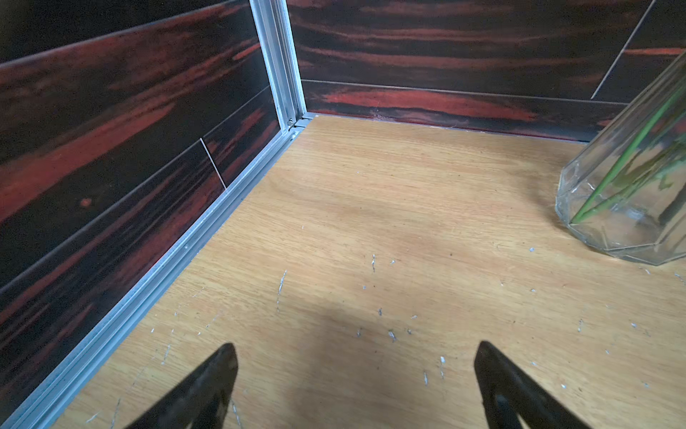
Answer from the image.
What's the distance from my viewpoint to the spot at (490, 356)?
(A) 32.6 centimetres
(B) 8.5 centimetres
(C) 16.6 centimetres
(B)
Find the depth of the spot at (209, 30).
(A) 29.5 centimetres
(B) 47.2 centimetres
(A)
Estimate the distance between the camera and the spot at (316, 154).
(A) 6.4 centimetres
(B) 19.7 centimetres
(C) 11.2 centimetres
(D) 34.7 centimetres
(D)
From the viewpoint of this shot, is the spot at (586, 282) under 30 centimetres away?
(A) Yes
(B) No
(A)
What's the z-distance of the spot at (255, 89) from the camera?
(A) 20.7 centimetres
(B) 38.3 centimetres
(B)
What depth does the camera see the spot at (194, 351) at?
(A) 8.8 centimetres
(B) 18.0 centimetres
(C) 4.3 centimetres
(B)
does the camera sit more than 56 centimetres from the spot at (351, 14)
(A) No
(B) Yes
(A)
